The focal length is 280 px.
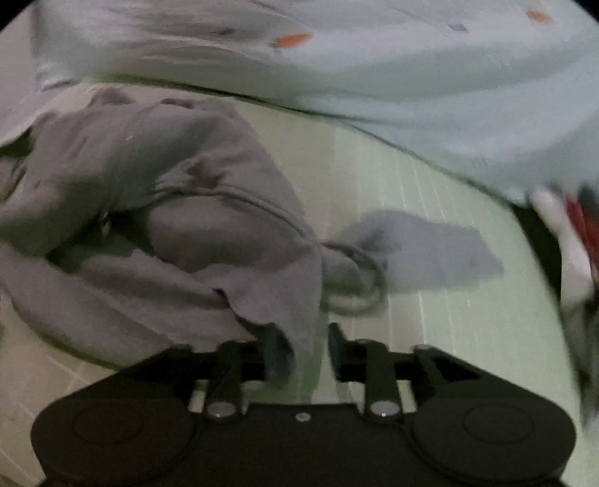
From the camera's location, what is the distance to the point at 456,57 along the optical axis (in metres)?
0.33

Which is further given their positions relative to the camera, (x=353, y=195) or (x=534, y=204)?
(x=534, y=204)

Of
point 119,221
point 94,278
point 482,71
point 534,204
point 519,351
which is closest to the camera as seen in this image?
point 94,278

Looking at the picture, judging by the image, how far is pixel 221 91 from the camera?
1.539 ft

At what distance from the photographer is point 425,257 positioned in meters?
0.32

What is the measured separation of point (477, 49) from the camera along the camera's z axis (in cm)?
30.7

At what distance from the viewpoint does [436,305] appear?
10.81 inches

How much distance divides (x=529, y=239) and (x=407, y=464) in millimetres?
664

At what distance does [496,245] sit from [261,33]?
553 mm

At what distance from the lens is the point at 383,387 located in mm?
63

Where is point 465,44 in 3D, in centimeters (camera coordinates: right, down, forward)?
(27.3, -36.3, 30.9)

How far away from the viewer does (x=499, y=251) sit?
0.40 meters

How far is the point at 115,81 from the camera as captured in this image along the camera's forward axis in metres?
0.43

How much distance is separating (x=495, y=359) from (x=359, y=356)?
0.874 ft

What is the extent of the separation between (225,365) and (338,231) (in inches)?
9.64

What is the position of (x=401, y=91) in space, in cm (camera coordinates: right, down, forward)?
(17.3, -30.1, 41.8)

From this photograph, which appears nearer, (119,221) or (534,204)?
(119,221)

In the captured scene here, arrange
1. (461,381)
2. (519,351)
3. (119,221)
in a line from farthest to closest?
(519,351)
(119,221)
(461,381)

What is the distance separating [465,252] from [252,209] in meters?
0.32

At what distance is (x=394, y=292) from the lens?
0.27 m

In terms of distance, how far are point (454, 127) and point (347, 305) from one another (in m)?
0.44

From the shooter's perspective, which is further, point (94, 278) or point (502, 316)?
point (502, 316)

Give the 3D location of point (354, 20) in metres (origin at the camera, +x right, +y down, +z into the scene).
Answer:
(0.081, -0.392, 0.332)
